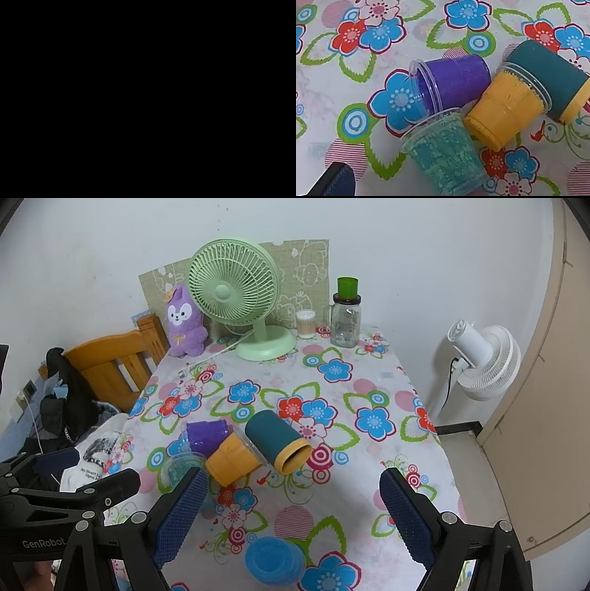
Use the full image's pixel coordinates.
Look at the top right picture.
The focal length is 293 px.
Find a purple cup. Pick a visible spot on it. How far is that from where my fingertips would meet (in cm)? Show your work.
Where the fingertips would meet: pixel (473, 156), depth ≈ 13.1 cm
Purple cup: pixel (455, 80), depth ≈ 32.1 cm
Forward = object depth − fingertip depth = 32.1 − 13.1 = 19.0 cm
Right of the fingertips ≈ -2.0 cm
Down from the fingertips ≈ -3.4 cm
Distance = √(forward² + right² + down²) = √(19.0² + (-2.0)² + (-3.4)²) = 19.4 cm
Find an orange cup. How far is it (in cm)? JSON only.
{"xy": [505, 108], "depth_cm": 30.6}
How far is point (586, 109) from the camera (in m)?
0.38
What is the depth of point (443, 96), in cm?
31.0
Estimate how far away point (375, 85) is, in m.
0.38
